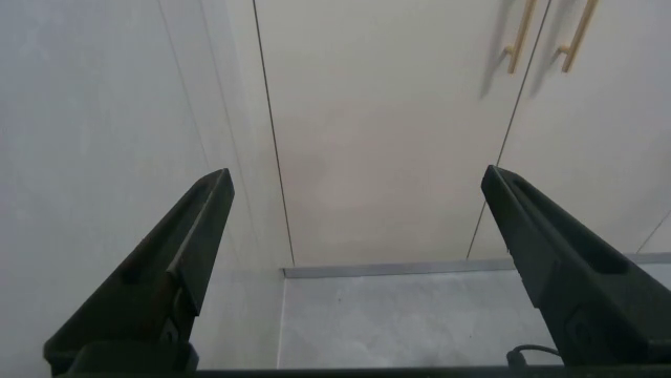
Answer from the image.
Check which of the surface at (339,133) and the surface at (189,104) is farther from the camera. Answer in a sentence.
I think the surface at (339,133).

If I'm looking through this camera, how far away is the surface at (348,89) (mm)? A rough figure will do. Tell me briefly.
Close to 503 mm.

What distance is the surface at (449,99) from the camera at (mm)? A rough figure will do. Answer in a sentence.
The camera is 520 mm from the surface at (449,99).

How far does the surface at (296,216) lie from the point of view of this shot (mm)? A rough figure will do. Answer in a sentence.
The camera is 672 mm from the surface at (296,216).

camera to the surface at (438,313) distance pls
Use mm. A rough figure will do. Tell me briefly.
Looks like 787 mm.

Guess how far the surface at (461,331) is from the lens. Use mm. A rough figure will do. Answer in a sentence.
I'd say 757 mm.

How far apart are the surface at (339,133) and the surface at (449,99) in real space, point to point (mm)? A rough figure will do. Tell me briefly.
About 178 mm.

